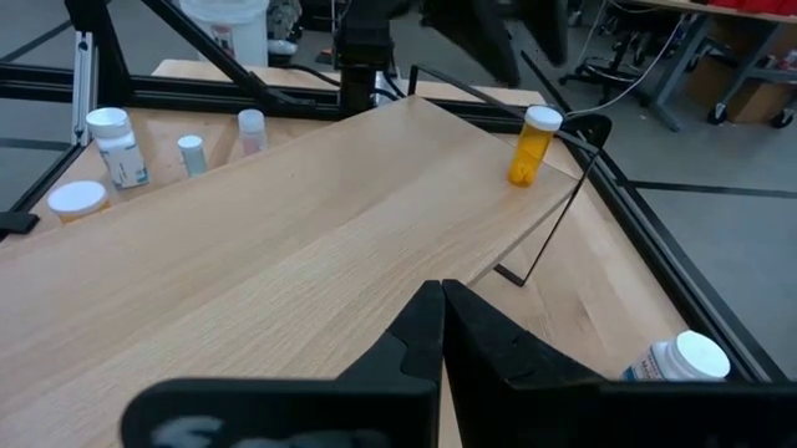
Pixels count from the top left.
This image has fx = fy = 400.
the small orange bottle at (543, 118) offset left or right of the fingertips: Right: 9 centimetres.
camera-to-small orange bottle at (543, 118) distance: 29 centimetres.
